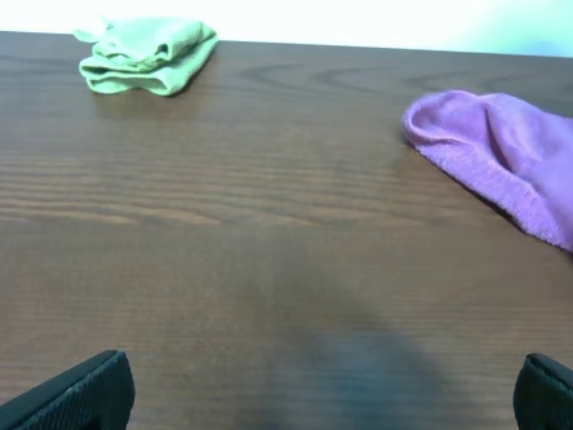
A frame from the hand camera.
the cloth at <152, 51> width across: 12.2 centimeters
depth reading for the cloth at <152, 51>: 42.9 centimeters
